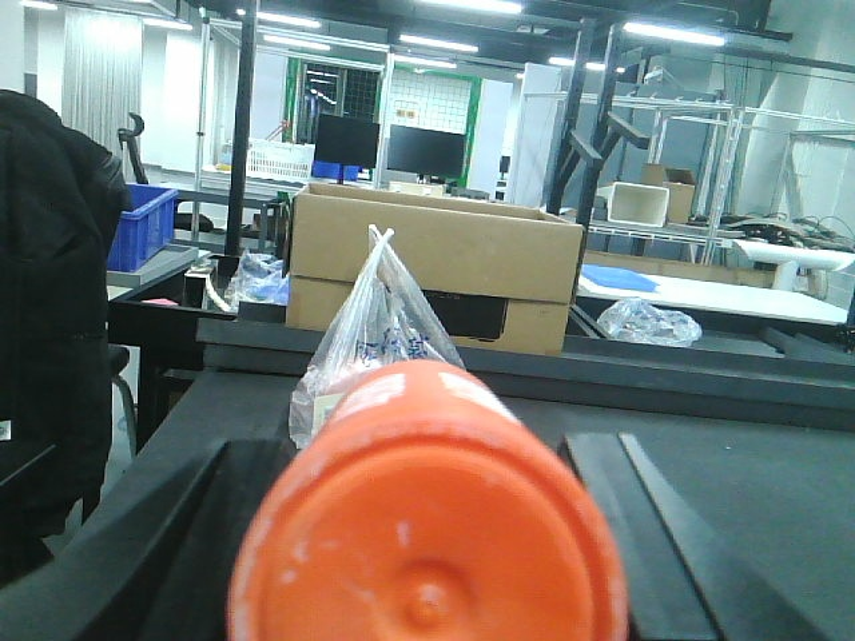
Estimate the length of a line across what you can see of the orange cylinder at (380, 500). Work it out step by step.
Physical span: about 3.8 cm
Edge pixels: (263, 500), (592, 500)
Apparent span = 592 - 263 = 329 px
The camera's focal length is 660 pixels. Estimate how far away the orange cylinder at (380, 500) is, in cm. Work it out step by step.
Depth = focal length * physical span / apparent span = 660 * 3.8 / 329 = 7.6 cm
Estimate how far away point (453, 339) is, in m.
1.061
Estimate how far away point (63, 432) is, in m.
1.043
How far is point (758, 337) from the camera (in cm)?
206.7
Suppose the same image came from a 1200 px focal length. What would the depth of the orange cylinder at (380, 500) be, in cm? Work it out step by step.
Depth = focal length * physical span / apparent span = 1200 * 3.8 / 329 = 13.9 cm
